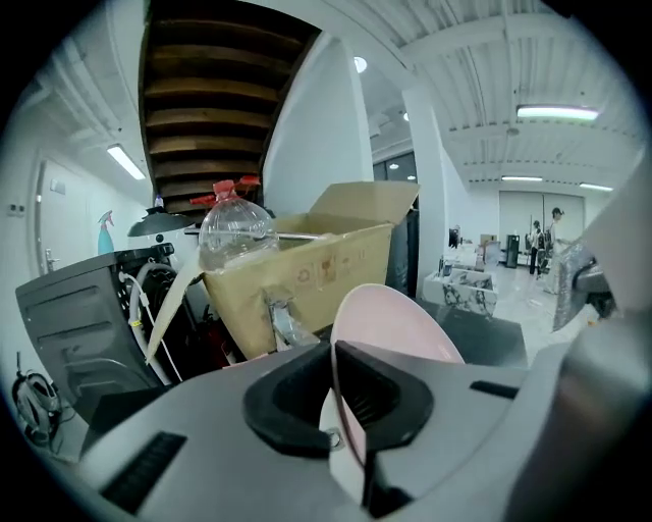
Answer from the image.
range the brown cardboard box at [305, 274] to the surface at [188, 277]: 24.9 centimeters
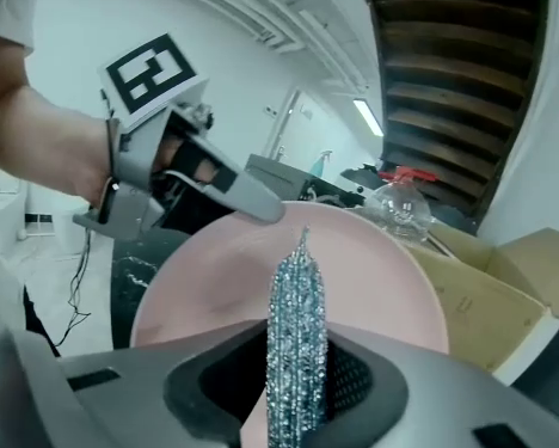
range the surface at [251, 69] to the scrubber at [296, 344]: 263.7 centimeters
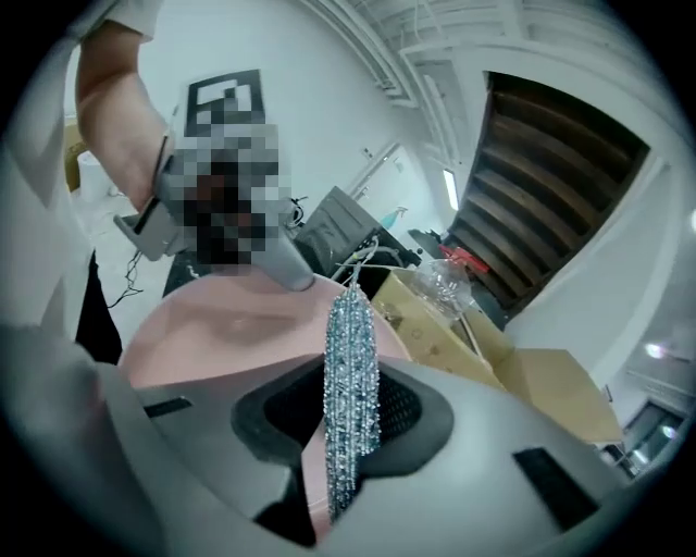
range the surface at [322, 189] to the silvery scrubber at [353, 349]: 250.7 centimeters
